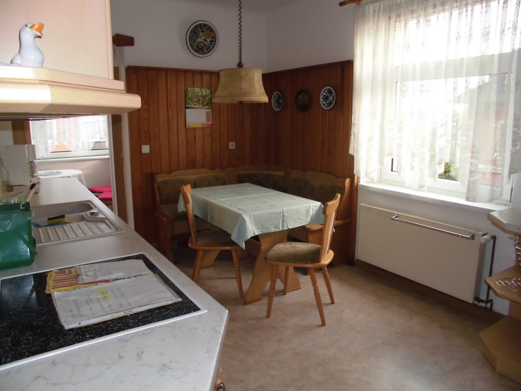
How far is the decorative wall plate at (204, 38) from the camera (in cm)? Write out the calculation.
Endpoints: (202, 20), (202, 57)
True size ≈ 41.3 cm
Apparent size = 57 - 20 = 37 px
Focal length ≈ 390 px
Distance = focal length * true size / apparent size = 390 * 41.3 / 37 = 435.3 cm
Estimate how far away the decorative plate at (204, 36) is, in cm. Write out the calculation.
Endpoints: (202, 20), (202, 57)
True size ≈ 41.0 cm
Apparent size = 57 - 20 = 37 px
Distance = focal length * true size / apparent size = 390 * 41.0 / 37 = 432.2 cm
